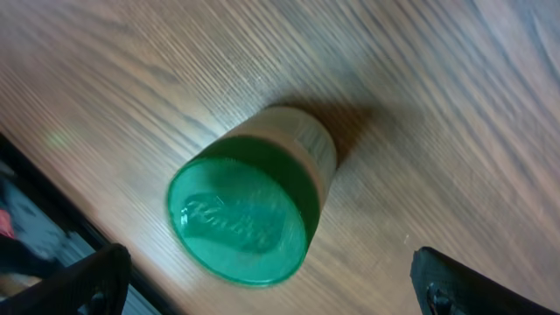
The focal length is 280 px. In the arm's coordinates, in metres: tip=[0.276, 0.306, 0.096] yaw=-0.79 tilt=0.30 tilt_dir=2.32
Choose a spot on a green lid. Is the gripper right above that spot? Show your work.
Green lid: at (243, 208)
Going straight down, the gripper lands at: (291, 226)
Gap right in the image ≈ -0.020 m
Gap up in the image ≈ 0.004 m
Image right, in the arm's axes = (cos(yaw), sin(yaw)) = (cos(-0.79), sin(-0.79)) = (0.704, -0.710)
Image up, in the arm's axes = (-sin(yaw), cos(yaw)) = (0.710, 0.704)
Move = gap right × image right + gap up × image up = -0.020 × (0.704, -0.710) + 0.004 × (0.710, 0.704) = (-0.011, 0.017) m
Goal = tip + move = (0.276, 0.306) + (-0.011, 0.017) = (0.265, 0.323) m
Length of the move = √((-0.011)² + 0.017²) = 0.02025 m
Lined up (within 0.02 m)? 0.02025 ≥ 0.02, so no
